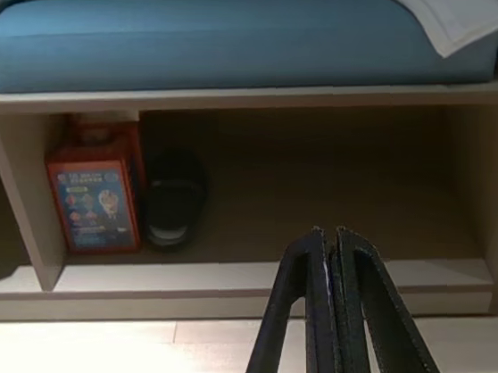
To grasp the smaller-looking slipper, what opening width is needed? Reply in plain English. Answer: The smaller-looking slipper is roughly 11.4 cm across.
